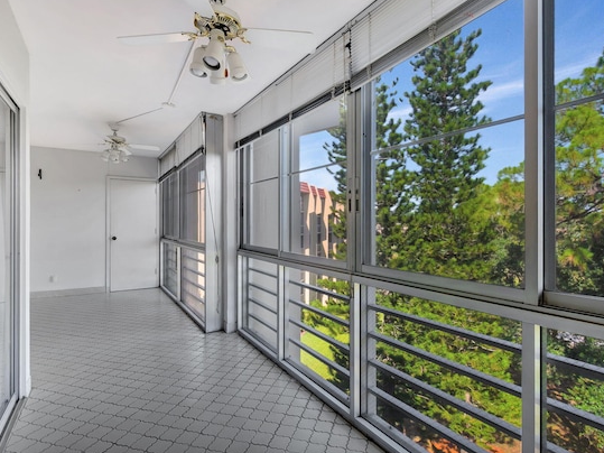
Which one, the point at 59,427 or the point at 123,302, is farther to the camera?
the point at 123,302

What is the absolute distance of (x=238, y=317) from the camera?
3807 mm

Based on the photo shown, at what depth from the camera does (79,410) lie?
2.22 m

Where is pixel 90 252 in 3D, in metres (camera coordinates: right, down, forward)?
(-3.63, 0.45, 5.91)

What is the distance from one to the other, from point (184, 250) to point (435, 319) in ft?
14.0

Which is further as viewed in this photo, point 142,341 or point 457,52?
point 142,341

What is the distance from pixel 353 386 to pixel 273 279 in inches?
62.9

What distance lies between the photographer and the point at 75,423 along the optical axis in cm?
208

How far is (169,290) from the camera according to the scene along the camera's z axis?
19.6 ft

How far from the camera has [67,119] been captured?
4123 millimetres

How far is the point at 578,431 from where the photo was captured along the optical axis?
1235mm

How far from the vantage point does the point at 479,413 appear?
1498 mm

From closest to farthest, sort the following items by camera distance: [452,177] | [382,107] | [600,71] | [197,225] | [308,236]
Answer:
1. [600,71]
2. [452,177]
3. [382,107]
4. [308,236]
5. [197,225]

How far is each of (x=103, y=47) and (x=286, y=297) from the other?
233 centimetres

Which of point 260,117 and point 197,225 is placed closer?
point 260,117

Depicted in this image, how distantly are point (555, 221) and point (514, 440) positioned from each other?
961 millimetres

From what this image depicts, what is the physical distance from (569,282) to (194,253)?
454 cm

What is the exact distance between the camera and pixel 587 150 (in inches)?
44.5

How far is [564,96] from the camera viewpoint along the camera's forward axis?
1174 mm

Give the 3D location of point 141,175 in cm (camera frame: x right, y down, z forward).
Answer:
(-294, -93, 631)

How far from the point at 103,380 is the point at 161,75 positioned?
2.46 meters

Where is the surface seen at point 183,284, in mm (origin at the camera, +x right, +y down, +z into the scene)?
(-1808, 879, 5224)

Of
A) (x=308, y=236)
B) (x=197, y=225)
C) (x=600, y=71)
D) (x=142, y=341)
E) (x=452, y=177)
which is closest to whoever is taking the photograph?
(x=600, y=71)
